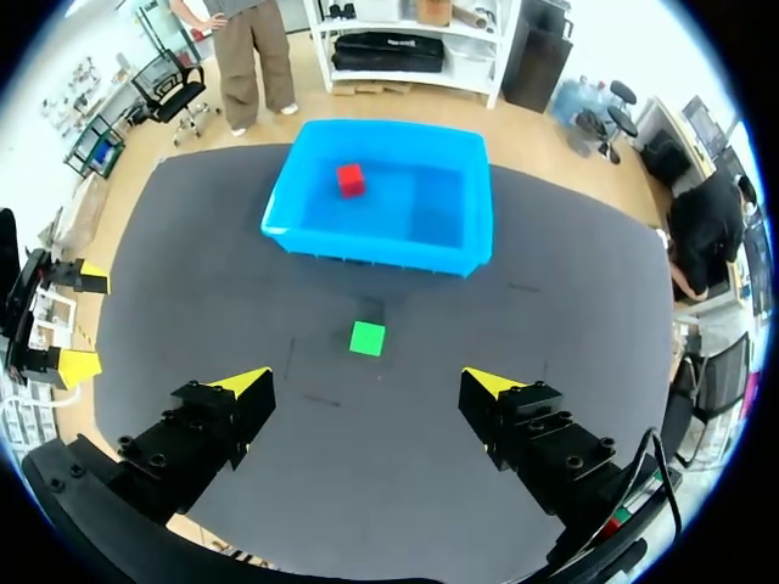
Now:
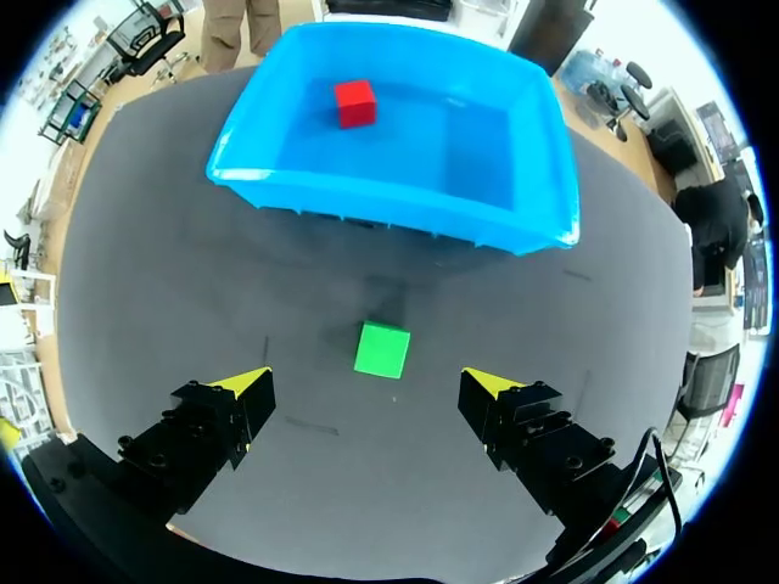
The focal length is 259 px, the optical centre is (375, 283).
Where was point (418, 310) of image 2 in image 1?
[394, 316]
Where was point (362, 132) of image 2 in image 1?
[355, 200]
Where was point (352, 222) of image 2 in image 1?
[350, 261]
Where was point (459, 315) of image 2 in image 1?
[423, 319]
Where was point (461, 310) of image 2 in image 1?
[424, 316]
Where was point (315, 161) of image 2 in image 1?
[327, 222]
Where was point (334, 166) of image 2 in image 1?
[338, 225]
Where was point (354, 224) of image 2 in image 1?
[351, 262]
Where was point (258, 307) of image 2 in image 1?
[289, 316]
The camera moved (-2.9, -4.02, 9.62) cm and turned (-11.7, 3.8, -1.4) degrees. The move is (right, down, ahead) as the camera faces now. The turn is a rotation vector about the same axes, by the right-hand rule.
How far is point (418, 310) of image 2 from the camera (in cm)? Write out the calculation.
Match in image 1: (394, 316)
Lens distortion: small
Without the rotation = (394, 316) rotated by (11.7, -3.8, 1.4) degrees = (377, 263)
Disparity in y = 263 − 310 = -47 px
Pixels from centre = 263 − 283 = -20 px
Depth = (focal length × move down − pixels from centre × move ahead) / disparity = (259 × (-4.02) − (-20) × 9.62) / (-47) = (-1041.18 − (-192.4)) / (-47) = -848.78 / (-47) = 18.1 cm
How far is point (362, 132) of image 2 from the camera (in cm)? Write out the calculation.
Match in image 1: (355, 200)
Lens distortion: too large to triangulate
Estimated depth ≈ 19.0 cm
